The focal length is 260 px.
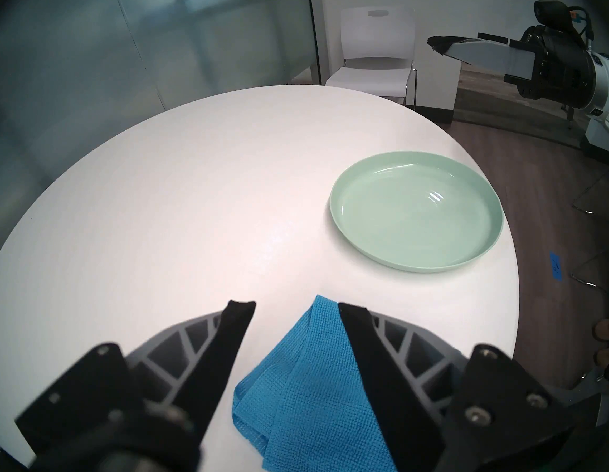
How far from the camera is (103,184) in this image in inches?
17.78

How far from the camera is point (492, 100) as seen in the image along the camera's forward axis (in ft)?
6.611

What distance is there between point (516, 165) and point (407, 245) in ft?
5.728

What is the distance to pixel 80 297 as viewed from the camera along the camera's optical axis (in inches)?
10.82

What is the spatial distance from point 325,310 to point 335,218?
109 mm

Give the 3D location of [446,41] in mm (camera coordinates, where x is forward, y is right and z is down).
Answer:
(222, 143, -195)

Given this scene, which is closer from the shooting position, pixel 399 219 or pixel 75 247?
pixel 399 219

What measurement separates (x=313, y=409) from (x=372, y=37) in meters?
1.878

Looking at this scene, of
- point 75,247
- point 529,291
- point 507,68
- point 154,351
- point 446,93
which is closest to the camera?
point 154,351

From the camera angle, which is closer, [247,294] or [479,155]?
[247,294]

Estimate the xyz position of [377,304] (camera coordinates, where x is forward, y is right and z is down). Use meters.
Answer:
(0.225, 0.066, 0.061)

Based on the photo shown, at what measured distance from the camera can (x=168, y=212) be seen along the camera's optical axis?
0.356 metres

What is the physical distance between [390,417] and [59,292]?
1.365ft

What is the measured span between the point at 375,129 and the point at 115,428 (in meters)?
0.465

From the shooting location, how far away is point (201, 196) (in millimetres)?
369

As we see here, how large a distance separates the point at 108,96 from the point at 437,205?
926 mm

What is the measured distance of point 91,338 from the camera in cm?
23.6

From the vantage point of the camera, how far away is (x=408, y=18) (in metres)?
1.314

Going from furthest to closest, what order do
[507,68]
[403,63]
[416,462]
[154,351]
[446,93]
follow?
[446,93] → [403,63] → [507,68] → [154,351] → [416,462]

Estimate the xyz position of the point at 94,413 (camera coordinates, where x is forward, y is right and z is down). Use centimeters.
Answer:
(4.5, -4.7, 4.0)

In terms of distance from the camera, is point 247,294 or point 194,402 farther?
point 247,294

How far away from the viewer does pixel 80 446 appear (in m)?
0.036

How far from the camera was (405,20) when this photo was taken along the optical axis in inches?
52.10
